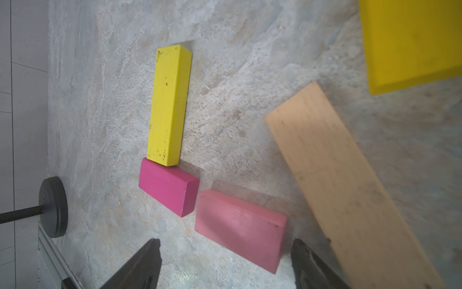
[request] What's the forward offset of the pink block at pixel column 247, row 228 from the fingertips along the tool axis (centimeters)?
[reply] ~0.7 centimeters
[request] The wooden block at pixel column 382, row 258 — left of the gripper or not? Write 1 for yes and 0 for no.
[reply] 0
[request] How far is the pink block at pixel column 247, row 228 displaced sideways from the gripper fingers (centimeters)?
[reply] 1.4 centimeters right
